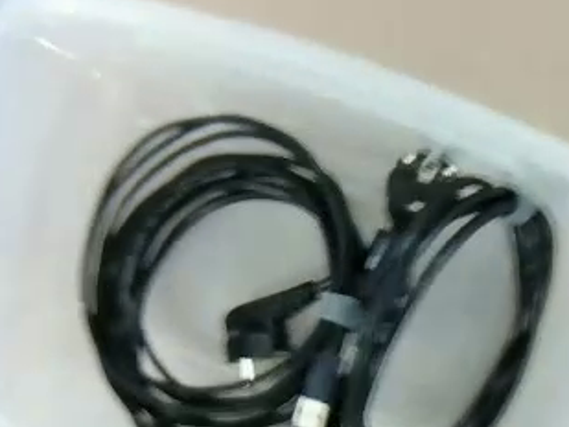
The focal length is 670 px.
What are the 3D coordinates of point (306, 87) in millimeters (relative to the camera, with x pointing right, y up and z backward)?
(8, 53, -279)

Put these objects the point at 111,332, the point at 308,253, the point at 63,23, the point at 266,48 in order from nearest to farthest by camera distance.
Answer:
the point at 266,48 < the point at 63,23 < the point at 111,332 < the point at 308,253

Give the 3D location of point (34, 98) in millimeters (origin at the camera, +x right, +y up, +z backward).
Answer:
(-135, 63, -340)

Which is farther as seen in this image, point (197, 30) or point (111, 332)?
point (111, 332)

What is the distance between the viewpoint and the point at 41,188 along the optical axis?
1.229 ft

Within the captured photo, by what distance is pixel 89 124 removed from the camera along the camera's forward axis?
1.244 ft

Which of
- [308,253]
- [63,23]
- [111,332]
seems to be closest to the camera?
[63,23]

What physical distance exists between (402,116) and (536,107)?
0.12 metres

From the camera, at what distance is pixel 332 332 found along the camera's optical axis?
0.28 metres

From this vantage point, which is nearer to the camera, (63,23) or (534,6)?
(63,23)

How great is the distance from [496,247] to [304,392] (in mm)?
143

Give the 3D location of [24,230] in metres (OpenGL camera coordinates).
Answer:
(-0.153, -0.007, -0.374)

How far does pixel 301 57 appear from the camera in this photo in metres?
0.26

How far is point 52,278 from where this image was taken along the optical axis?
1.274ft

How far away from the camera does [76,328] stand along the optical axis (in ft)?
1.27

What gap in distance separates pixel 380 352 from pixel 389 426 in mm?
113

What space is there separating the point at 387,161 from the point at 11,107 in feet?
0.66

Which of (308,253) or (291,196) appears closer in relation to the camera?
(291,196)

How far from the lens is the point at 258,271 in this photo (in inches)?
14.70

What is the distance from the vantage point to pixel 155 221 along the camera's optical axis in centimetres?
35.1

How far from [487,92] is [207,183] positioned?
15.7 cm

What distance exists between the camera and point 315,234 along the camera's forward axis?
366mm

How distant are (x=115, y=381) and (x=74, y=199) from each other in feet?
0.39
